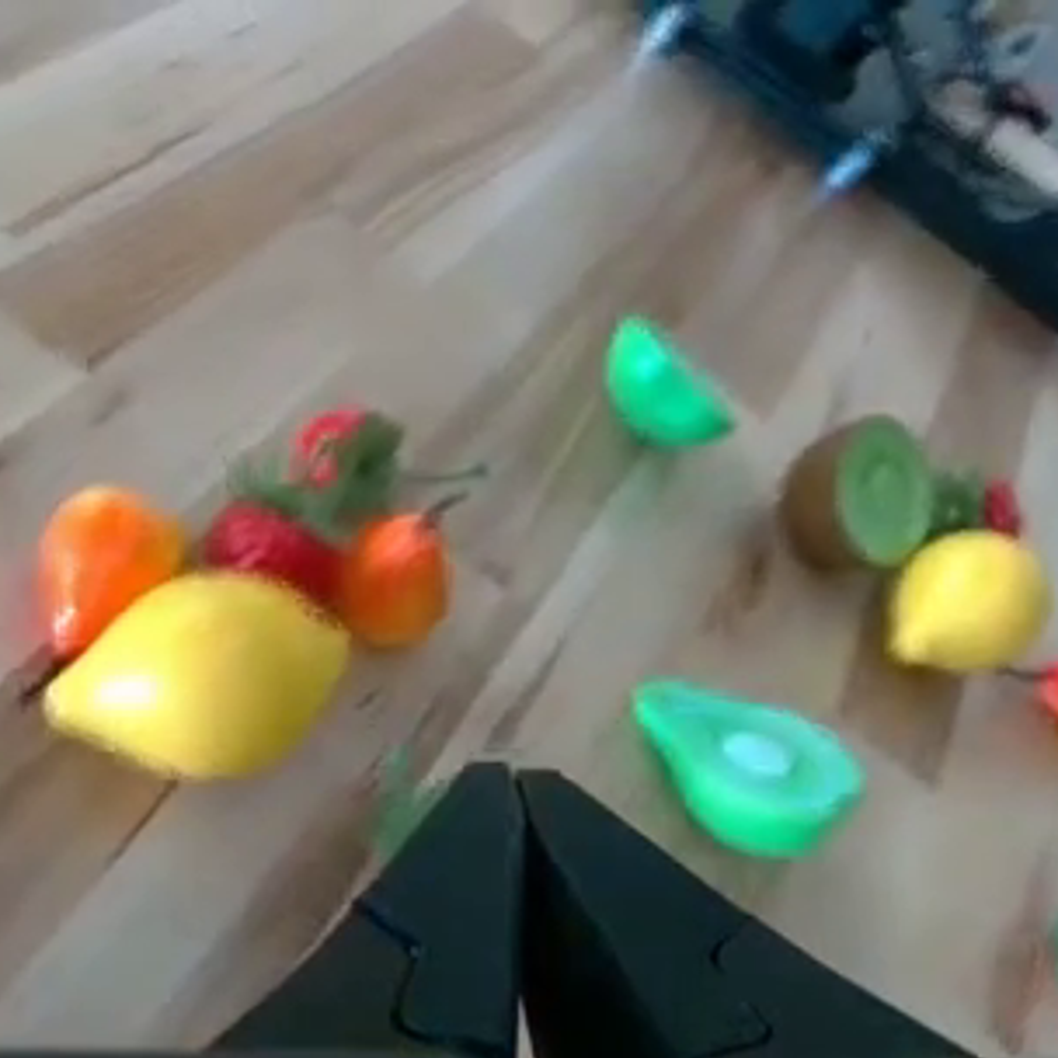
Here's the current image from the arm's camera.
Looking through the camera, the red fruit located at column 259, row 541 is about 25.4 cm away.
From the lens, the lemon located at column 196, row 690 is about 22.2 cm away.
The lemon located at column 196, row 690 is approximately 4.8 cm in width.
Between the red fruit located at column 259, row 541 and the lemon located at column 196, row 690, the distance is 4.7 cm.
